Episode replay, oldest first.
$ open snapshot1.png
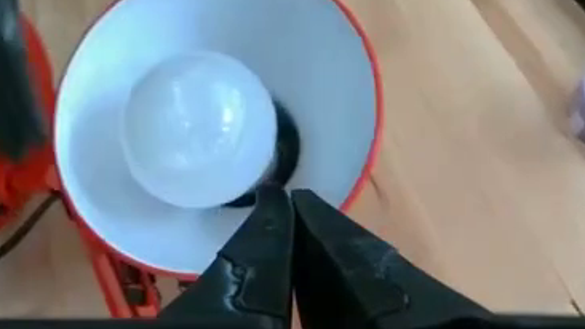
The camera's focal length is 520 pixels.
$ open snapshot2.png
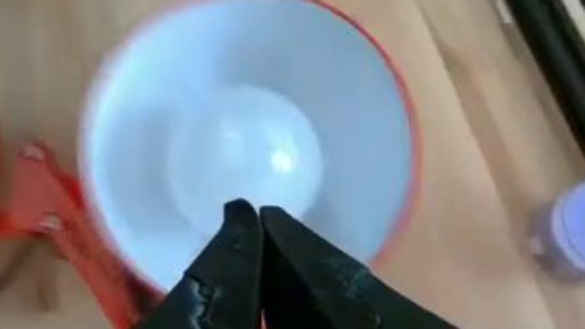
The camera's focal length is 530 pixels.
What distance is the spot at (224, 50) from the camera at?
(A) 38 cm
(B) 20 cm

(B)

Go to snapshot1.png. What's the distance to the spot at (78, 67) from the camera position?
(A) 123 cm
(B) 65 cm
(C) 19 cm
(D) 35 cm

(C)

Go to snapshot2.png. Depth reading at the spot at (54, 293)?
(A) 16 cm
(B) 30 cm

(B)

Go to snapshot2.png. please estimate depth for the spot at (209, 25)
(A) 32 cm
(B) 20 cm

(B)

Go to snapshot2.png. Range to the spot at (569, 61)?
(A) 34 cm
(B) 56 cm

(A)

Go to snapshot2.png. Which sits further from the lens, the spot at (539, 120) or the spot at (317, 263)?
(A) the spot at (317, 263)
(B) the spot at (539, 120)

(B)

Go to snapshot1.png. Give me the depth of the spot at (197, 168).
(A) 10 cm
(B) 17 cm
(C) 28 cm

(B)

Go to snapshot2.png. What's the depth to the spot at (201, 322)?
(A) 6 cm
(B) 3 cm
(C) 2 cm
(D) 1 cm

(A)

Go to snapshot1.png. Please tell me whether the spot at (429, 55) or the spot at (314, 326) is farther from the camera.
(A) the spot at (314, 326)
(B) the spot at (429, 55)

(B)

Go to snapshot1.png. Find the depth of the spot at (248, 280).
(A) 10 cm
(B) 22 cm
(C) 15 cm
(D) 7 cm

(D)

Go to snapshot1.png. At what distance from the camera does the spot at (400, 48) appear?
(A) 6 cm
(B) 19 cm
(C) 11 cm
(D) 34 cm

(D)

